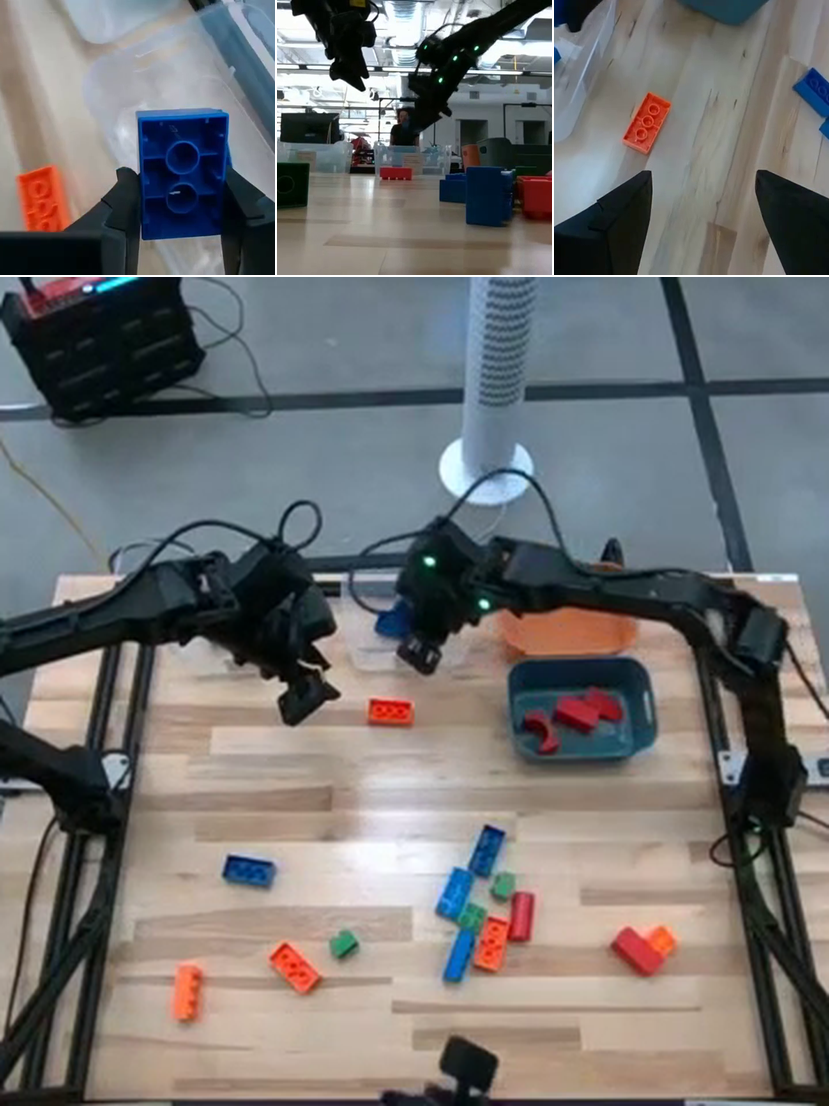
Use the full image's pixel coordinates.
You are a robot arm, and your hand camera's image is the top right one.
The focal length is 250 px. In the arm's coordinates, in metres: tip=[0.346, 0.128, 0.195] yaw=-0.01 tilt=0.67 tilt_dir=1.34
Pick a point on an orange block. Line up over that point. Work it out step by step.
Orange block: at (646, 121)
Spot straight below the gripper: (662, 204)
Offset right in the image ≈ -0.023 m
Offset up in the image ≈ 0.090 m
Image right, in the arm's axes = (cos(yaw), sin(yaw)) = (cos(-0.01), sin(-0.01)) = (1.000, -0.010)
Image up, in the arm's axes = (-sin(yaw), cos(yaw)) = (0.010, 1.000)
Move = offset right * image right + offset up * image up = -0.023 * (1.000, -0.010) + 0.090 * (0.010, 1.000) = (-0.022, 0.090) m
New position = tip + move = (0.346, 0.128) + (-0.022, 0.090) = (0.324, 0.218) m
Distance to move = sqrt((-0.022)^2 + 0.090^2) = 0.093 m
Lined up to begin with (within 0.02 m)? 0.093 >= 0.02, so no
